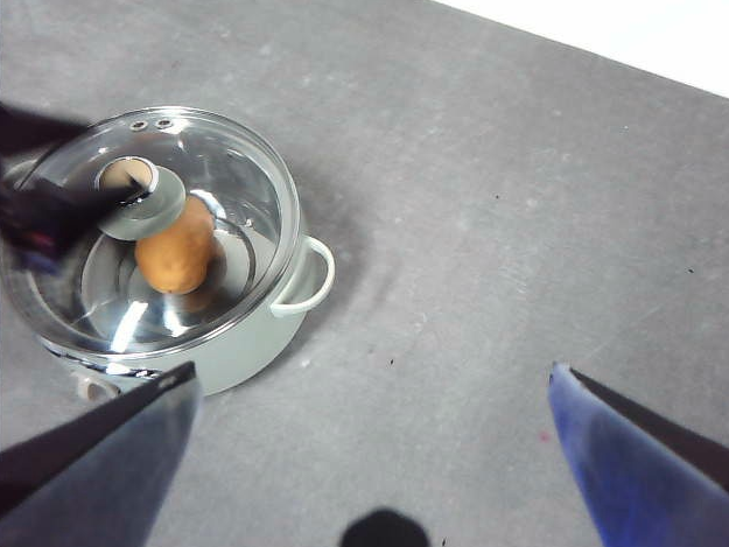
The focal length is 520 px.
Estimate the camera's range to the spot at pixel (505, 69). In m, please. 0.703m.
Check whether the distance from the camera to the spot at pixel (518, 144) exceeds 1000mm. No.
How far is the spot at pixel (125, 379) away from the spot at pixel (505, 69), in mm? 592mm.
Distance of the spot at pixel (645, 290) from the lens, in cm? 55.8cm.
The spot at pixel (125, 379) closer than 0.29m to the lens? No.
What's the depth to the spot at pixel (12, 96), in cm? 67.1cm.
